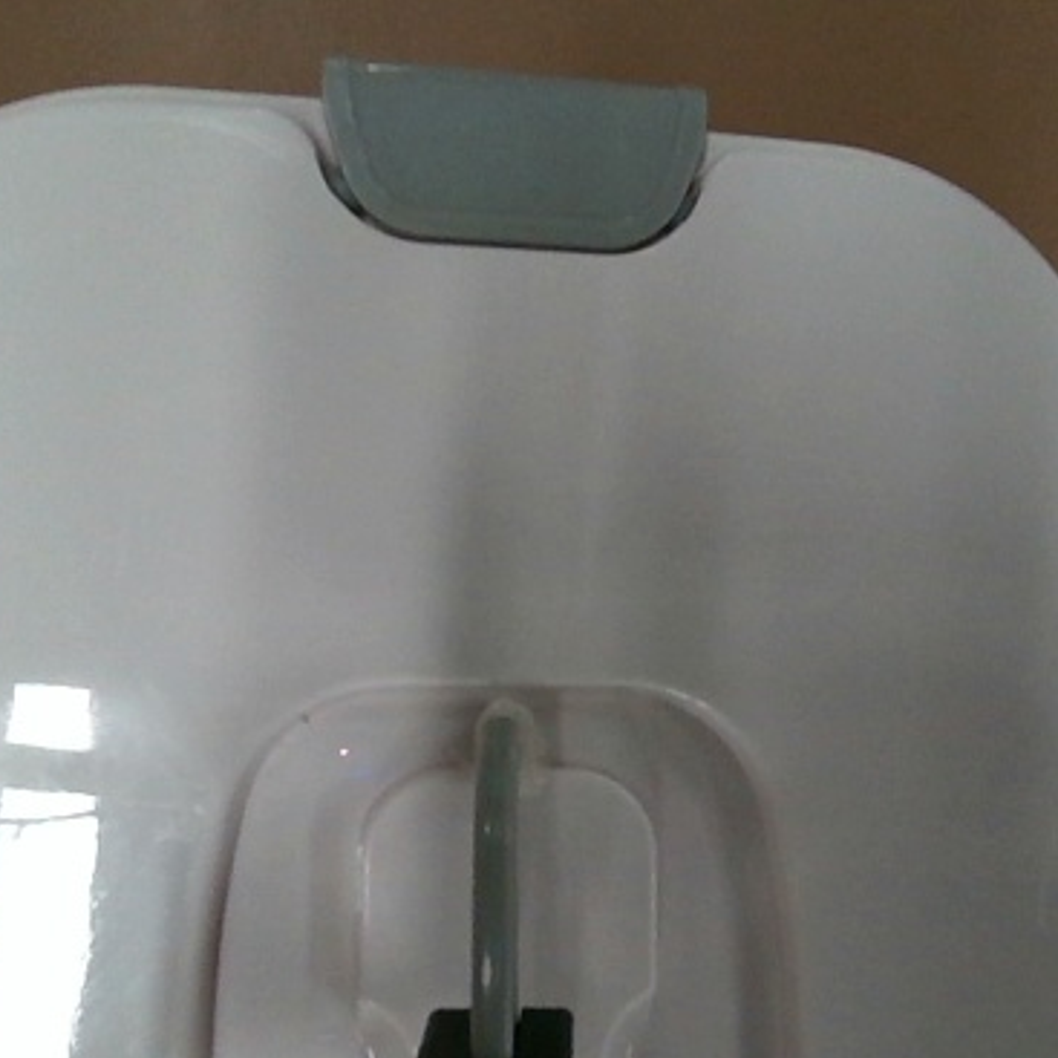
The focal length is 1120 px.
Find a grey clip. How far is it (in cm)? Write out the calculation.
Location: (451, 154)
Edges: (332, 145), (694, 175)
Size in pixels = √((694 - 332)² + (175 - 145)²) = 363 px
Real size ≈ 6.3 cm
Depth = focal length · real size / size in pixels = 1120 · 6.3 / 363 = 19.4 cm
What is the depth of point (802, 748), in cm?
19.8
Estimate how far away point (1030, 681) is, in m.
0.20
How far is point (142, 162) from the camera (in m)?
0.18
